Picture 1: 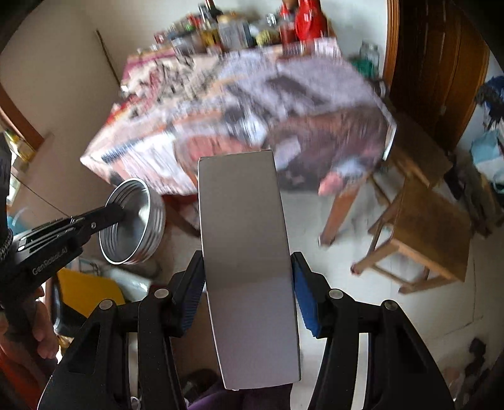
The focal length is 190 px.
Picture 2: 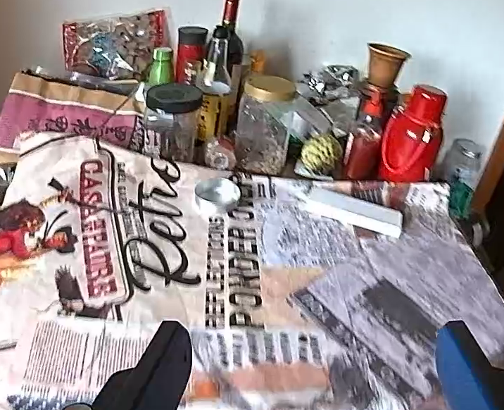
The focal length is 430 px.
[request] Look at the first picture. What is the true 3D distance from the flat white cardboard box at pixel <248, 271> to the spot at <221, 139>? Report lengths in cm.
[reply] The distance separating the flat white cardboard box at pixel <248, 271> and the spot at <221, 139> is roughly 26.4 cm.
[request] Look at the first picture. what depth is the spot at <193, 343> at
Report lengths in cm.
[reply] The camera is separated from the spot at <193, 343> by 75.4 cm.
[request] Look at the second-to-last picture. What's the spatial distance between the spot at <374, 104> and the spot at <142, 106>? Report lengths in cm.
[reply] Measured point to point, the spot at <374, 104> and the spot at <142, 106> are 57.2 cm apart.
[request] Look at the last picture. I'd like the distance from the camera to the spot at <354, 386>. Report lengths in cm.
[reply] From where the picture was taken, the spot at <354, 386> is about 42.1 cm away.
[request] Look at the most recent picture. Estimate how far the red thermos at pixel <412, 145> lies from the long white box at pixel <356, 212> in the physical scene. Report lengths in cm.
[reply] Taking depth into account, the long white box at pixel <356, 212> and the red thermos at pixel <412, 145> are 15.5 cm apart.
